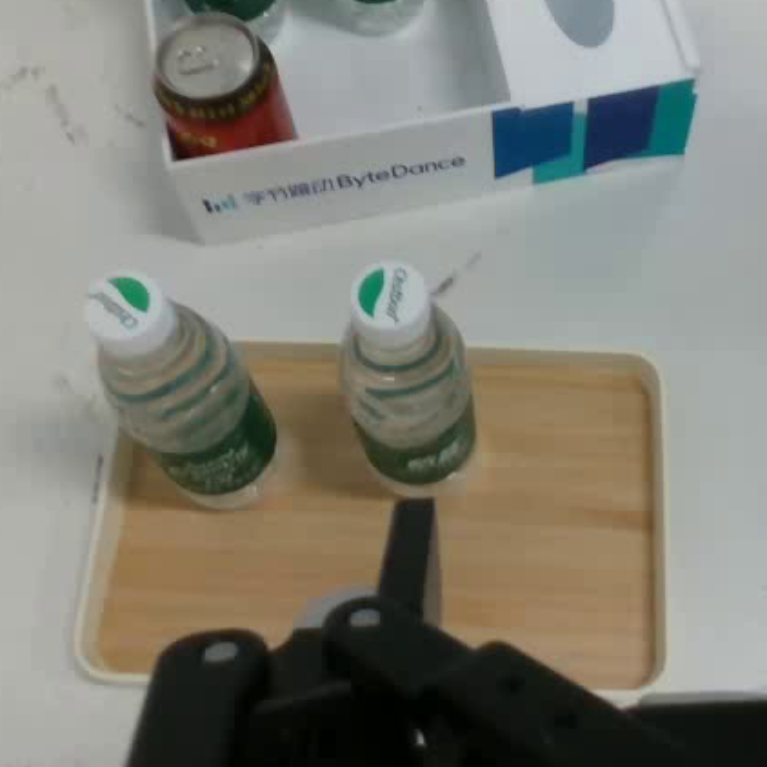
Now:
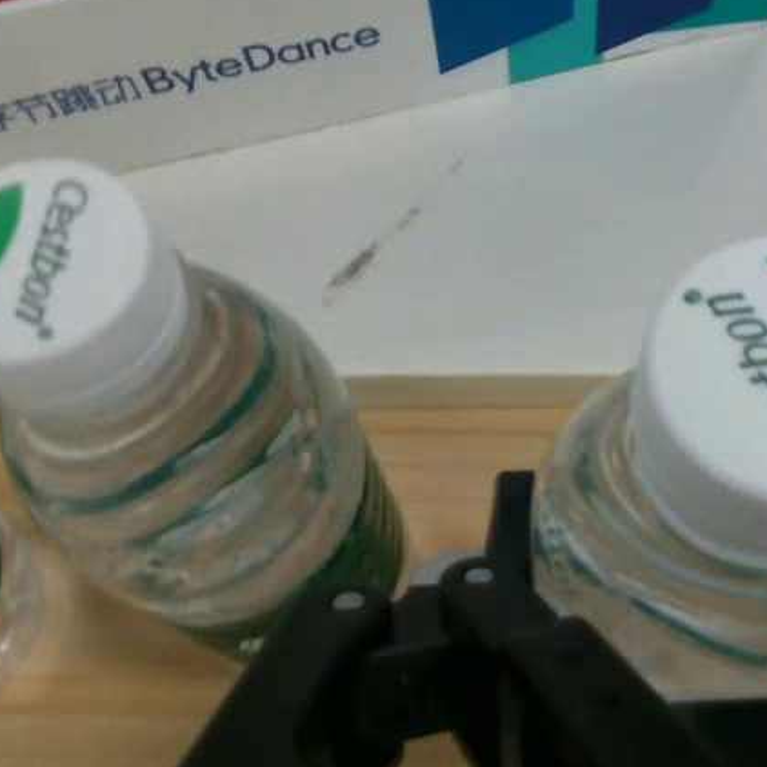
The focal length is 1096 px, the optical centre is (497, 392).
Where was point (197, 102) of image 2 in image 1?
[363, 192]
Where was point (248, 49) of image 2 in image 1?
[394, 167]
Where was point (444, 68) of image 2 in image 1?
[497, 176]
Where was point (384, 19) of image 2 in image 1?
[468, 153]
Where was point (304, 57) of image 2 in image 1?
[423, 171]
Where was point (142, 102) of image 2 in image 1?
[334, 192]
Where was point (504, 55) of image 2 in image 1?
[530, 170]
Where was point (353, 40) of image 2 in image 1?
[450, 163]
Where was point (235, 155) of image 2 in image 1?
[375, 219]
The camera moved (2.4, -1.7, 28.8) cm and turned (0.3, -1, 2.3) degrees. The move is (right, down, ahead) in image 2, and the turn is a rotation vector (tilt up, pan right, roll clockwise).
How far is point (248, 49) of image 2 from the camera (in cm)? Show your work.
Same point in image 1: (394, 167)
Lens distortion: small
Without the rotation = (394, 167) rotated by (-0.3, 1, -2.3) degrees = (405, 177)
Shift in x = 405 - 248 = 157 px
Pixels from centre = 405 - 497 = -92 px
Depth = (focal length * move right - pixels from centre * move ahead) / shift = (1096 * 2.4 - (-92) * 28.8) / 157 = (2630.4 - (-2649.6)) / 157 = 5280 / 157 = 33.6 cm
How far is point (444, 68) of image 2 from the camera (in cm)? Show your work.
Same point in image 1: (497, 176)
Lens distortion: small
Without the rotation = (497, 176) rotated by (-0.3, 1, -2.3) degrees = (508, 182)
Shift in y = 182 - 68 = 114 px
Pixels from centre = 182 - 392 = -210 px
Depth = (focal length * move down - pixels from centre * move ahead) / shift = (1096 * (-1.7) - (-210) * 28.8) / 114 = (-1863.2 - (-6048)) / 114 = 4184.8 / 114 = 36.7 cm
